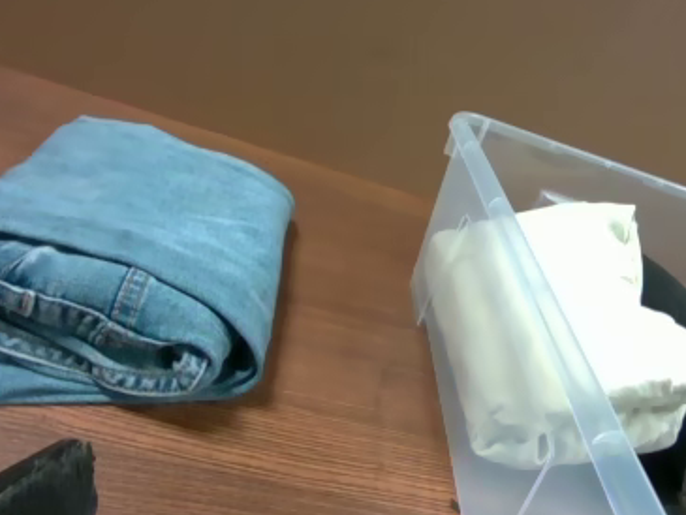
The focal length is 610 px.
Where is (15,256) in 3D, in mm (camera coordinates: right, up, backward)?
(-152, 0, -299)

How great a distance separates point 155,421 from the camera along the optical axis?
303 millimetres

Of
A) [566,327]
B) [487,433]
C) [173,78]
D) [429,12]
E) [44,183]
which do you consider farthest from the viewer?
[173,78]

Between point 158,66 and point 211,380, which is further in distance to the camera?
point 158,66

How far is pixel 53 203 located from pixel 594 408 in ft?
0.978

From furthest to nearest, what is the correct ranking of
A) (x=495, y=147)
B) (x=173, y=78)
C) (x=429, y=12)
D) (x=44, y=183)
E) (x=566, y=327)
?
(x=173, y=78) → (x=429, y=12) → (x=495, y=147) → (x=44, y=183) → (x=566, y=327)

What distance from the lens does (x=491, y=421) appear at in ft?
0.955

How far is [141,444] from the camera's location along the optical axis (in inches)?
11.43

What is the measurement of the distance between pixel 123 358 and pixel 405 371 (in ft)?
0.561

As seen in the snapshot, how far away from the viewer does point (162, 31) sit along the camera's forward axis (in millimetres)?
551

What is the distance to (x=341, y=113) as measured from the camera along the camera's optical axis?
1.914 ft

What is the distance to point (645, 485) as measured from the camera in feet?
0.570

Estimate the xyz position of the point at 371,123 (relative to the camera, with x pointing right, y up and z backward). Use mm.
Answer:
(28, 129, -586)

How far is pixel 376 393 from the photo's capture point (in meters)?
0.364

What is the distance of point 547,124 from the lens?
0.579 metres

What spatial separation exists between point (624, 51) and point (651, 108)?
65 millimetres

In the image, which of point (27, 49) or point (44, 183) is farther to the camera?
point (27, 49)

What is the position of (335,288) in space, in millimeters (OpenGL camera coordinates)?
(-4, -22, -442)

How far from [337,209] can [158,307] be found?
0.266 m

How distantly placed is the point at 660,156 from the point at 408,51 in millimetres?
278

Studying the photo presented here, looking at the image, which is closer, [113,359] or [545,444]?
[545,444]

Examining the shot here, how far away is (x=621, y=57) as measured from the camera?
53.9cm

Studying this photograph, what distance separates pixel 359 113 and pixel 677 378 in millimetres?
380
